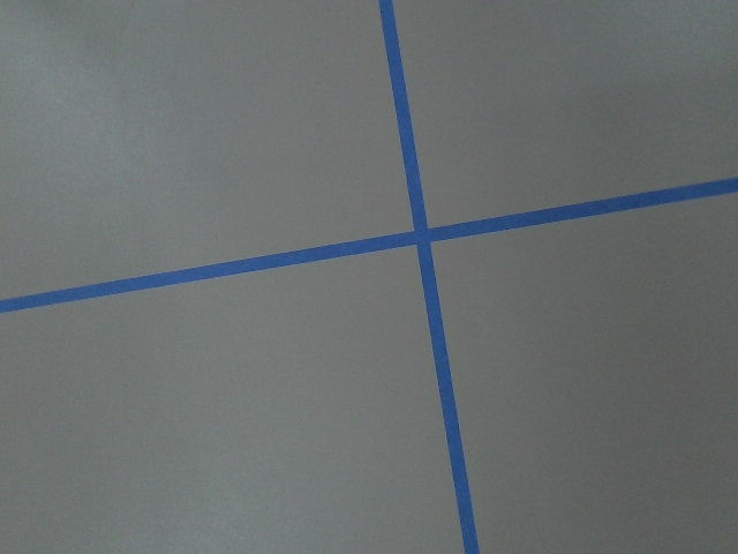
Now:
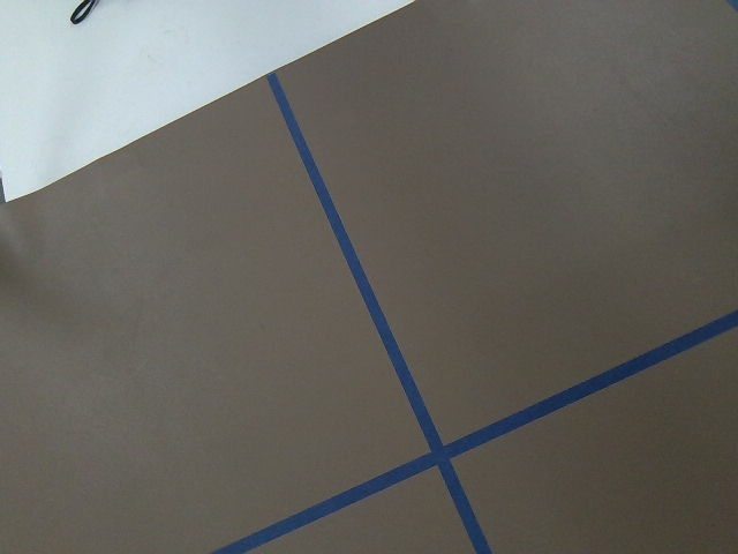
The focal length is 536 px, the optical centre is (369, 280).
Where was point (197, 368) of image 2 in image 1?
[192, 86]
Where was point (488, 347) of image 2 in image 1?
[504, 143]
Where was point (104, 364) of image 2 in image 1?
[91, 56]
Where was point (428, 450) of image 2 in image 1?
[412, 229]
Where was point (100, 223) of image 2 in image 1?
out of view
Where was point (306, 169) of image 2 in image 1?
out of view
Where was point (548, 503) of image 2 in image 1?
[511, 304]
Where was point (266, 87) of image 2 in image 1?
out of view
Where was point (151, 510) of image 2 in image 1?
[124, 218]
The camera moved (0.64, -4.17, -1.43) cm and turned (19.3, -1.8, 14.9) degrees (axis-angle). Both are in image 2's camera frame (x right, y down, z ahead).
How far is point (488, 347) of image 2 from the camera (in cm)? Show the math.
Same point in image 1: (504, 143)
Lens distortion: small
Without the rotation = (504, 143) rotated by (-19.3, 1.8, -14.9) degrees = (501, 293)
Disparity in y = 293 - 347 = -54 px
Pixels from centre = 293 - 280 = 13 px
Depth = (focal length * move down - pixels from centre * move ahead) / disparity = (536 * (-4.17) - 13 * (-1.43)) / (-54) = (-2235.12 - (-18.59)) / (-54) = -2216.53 / (-54) = 41.0 cm
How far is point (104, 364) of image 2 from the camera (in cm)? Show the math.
Same point in image 1: (91, 56)
Lens distortion: small
Without the rotation = (91, 56) rotated by (-19.3, 1.8, -14.9) degrees = (104, 318)
Disparity in y = 318 - 364 = -46 px
Pixels from centre = 318 - 280 = 38 px
Depth = (focal length * move down - pixels from centre * move ahead) / disparity = (536 * (-4.17) - 38 * (-1.43)) / (-46) = (-2235.12 - (-54.34)) / (-46) = -2180.78 / (-46) = 47.4 cm
